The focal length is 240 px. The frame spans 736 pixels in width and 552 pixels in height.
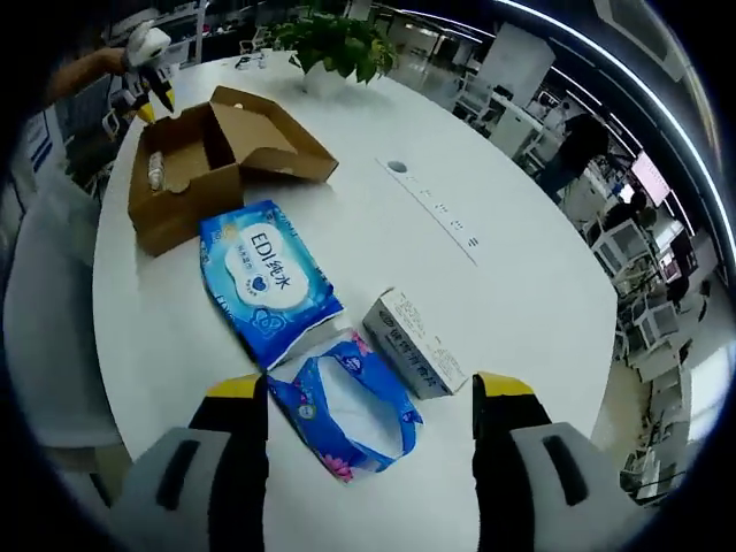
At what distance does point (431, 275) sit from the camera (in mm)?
333

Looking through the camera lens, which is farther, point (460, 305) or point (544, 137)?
point (544, 137)

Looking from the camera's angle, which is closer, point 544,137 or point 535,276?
point 535,276

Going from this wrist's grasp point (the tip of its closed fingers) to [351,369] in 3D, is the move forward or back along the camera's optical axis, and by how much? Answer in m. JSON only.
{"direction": "forward", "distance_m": 0.059}

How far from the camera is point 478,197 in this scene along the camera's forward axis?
48.8cm

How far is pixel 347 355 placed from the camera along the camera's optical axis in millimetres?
196

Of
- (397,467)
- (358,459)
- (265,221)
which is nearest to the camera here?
(358,459)

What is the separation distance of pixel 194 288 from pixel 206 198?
11.0cm

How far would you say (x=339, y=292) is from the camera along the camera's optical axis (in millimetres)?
284

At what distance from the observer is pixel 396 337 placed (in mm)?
225

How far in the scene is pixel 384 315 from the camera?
0.23 meters

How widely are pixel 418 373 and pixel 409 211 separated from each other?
0.879 ft

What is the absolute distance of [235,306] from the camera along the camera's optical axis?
209 millimetres

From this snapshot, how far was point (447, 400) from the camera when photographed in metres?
0.24

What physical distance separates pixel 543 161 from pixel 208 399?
3.19 meters

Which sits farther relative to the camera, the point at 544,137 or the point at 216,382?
the point at 544,137

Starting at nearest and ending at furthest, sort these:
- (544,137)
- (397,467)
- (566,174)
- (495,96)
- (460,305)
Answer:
(397,467) < (460,305) < (566,174) < (544,137) < (495,96)

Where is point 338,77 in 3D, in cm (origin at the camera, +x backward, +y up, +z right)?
(-56.7, 60.1, -9.3)

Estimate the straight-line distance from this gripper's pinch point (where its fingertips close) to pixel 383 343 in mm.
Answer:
125

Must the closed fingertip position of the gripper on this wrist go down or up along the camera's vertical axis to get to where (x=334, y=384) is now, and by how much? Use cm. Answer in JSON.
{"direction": "down", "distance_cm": 3.4}

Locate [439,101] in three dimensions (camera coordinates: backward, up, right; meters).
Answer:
(-3.456, 3.078, 1.284)

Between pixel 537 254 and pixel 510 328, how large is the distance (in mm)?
237

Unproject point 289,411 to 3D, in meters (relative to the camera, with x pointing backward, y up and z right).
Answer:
(-0.196, -0.134, -0.076)

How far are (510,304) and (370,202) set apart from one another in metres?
0.28

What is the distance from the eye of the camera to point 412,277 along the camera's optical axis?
0.32m

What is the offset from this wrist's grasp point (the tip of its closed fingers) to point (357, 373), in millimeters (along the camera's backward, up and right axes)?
(-58, -27, -21)

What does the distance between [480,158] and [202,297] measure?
759mm
